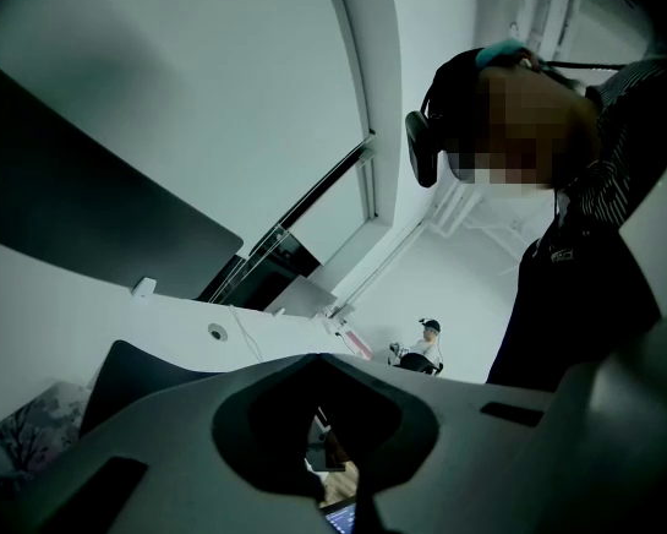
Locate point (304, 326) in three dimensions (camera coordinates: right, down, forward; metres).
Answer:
(-0.163, 0.339, 1.018)

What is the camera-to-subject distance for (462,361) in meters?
1.723

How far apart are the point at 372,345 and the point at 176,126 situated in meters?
2.145

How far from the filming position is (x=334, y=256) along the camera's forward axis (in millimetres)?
1278

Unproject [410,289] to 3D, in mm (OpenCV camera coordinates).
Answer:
(844, 246, 1975)

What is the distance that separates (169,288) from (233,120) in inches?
17.78

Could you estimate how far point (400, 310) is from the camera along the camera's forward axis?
1.943 m

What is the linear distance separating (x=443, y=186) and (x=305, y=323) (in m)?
1.758

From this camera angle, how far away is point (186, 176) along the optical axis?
363mm

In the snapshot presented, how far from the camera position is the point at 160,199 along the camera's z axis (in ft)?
0.753

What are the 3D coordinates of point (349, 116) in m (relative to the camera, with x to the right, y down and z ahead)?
(0.072, -0.570, 0.599)

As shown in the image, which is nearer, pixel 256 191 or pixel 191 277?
pixel 191 277

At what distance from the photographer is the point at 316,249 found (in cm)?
108.8

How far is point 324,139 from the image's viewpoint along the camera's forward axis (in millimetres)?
605

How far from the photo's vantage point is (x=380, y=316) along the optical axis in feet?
6.432

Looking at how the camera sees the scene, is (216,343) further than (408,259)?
No

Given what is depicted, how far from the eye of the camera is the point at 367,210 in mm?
1212

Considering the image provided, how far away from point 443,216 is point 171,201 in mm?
2176

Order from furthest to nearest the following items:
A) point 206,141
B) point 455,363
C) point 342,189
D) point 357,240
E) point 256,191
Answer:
1. point 455,363
2. point 357,240
3. point 342,189
4. point 256,191
5. point 206,141

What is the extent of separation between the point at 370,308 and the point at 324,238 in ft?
3.937

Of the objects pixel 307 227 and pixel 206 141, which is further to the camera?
pixel 307 227

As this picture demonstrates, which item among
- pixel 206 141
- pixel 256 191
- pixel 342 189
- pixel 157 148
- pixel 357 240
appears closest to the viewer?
pixel 157 148

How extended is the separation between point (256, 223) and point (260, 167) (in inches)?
8.64
